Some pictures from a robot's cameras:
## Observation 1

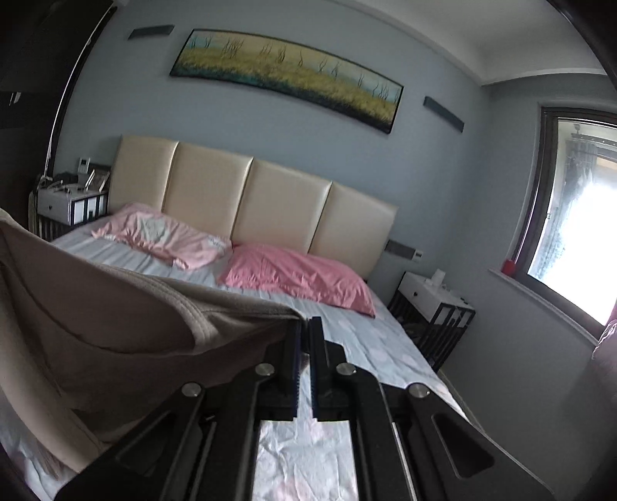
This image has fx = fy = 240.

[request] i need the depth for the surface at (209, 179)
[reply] 1203 millimetres from the camera.
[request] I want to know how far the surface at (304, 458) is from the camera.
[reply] The camera is 354 millimetres from the surface at (304, 458).
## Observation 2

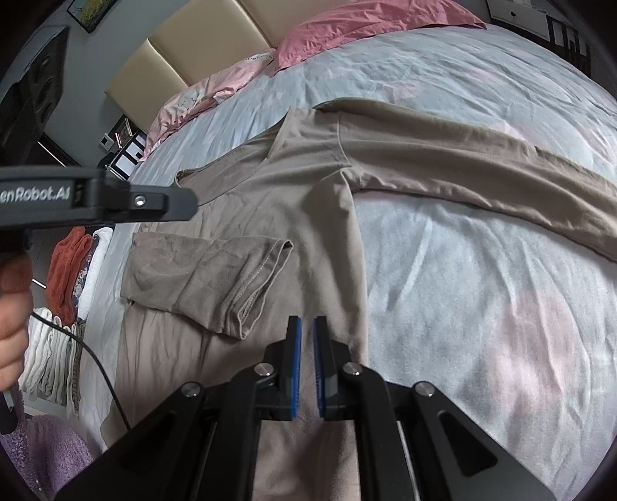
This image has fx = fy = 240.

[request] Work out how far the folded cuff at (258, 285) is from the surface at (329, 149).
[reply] Looks like 157 millimetres.
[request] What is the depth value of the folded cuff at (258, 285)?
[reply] It's roughly 187 millimetres from the lens.
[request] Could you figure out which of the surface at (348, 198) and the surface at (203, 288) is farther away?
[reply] The farther one is the surface at (203, 288).
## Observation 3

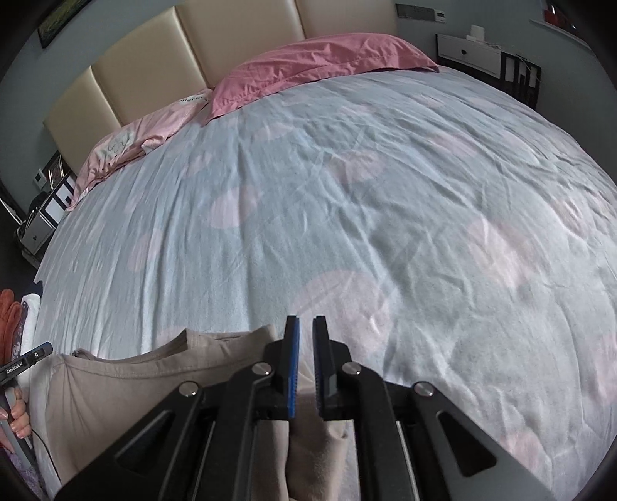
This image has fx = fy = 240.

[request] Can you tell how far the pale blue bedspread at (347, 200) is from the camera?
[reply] The pale blue bedspread at (347, 200) sits about 226 millimetres away.
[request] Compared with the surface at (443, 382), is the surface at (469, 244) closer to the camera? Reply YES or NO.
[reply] NO.
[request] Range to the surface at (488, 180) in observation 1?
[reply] It's about 1365 millimetres away.
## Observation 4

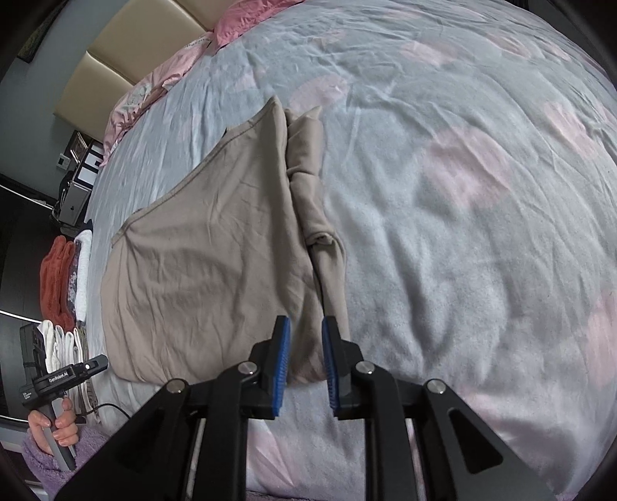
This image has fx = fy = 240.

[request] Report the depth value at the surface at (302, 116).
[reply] It's about 192 millimetres away.
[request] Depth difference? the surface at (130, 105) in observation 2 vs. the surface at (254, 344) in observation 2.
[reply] Around 708 millimetres deeper.
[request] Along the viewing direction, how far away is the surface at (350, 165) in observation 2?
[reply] 189 millimetres, roughly.
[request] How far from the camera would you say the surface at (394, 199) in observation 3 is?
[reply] Looks like 213 millimetres.
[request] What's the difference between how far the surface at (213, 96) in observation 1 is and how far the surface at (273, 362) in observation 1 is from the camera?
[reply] About 1019 millimetres further away.
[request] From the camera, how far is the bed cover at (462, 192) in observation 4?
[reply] I'd say 130 millimetres.
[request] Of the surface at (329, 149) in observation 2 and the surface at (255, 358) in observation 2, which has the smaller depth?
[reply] The surface at (255, 358) in observation 2 is nearer the lens.
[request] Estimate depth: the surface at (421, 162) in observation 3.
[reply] Looks like 235 millimetres.
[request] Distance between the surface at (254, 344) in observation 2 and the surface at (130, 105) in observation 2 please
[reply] About 1545 millimetres.
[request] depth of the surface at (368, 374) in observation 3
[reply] 72 millimetres.
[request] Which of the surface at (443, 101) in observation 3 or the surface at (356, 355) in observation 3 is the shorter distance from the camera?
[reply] Looks like the surface at (356, 355) in observation 3.
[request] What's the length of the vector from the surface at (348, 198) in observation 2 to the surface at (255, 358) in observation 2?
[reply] Just about 137 millimetres.
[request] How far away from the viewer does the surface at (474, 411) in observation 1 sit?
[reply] The surface at (474, 411) in observation 1 sits about 1014 millimetres away.
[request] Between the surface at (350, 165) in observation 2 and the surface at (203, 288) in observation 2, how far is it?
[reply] It comes to 178 millimetres.
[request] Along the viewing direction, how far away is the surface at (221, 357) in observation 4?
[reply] I'd say 187 millimetres.
